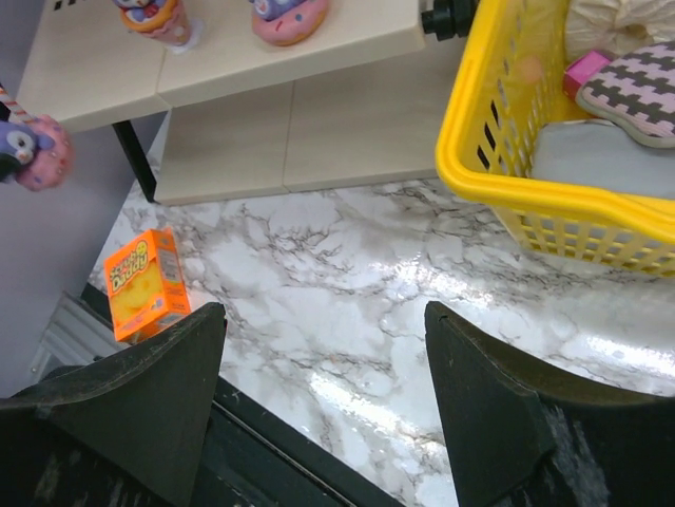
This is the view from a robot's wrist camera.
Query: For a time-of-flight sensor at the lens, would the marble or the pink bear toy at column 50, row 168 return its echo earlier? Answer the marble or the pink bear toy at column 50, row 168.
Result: the pink bear toy
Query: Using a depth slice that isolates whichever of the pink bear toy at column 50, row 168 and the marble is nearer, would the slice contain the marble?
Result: no
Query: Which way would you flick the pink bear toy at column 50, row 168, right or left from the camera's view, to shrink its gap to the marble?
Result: right
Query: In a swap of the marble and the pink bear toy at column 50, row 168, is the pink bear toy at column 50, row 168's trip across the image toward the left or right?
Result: right
